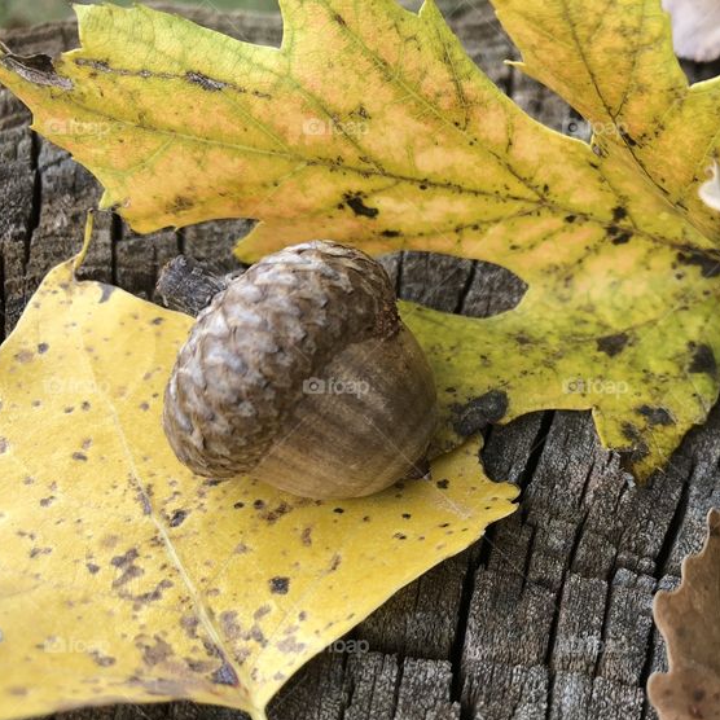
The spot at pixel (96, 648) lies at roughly 13.7 cm from the camera.
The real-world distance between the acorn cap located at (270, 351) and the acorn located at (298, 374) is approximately 0.3 cm.
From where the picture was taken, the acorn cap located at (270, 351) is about 14.2 cm away.
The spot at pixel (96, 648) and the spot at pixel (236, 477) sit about 2.0 cm from each other.
